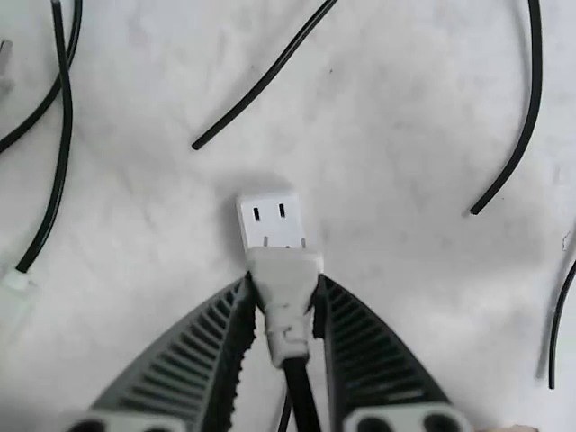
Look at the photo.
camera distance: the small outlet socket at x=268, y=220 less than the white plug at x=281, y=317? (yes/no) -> No
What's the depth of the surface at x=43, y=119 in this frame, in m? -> Approx. 0.200m
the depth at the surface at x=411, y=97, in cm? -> Approx. 21.4cm
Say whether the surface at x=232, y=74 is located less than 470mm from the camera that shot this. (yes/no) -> Yes
